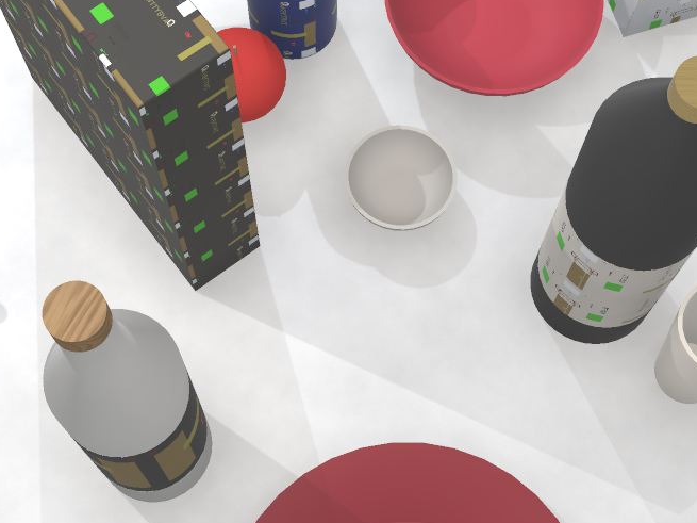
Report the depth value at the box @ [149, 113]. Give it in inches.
27.0 inches
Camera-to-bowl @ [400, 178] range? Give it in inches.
38.3 inches
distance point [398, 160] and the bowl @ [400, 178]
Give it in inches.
0.6 inches
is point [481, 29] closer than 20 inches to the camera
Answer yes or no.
No
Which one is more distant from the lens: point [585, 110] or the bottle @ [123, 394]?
Point [585, 110]
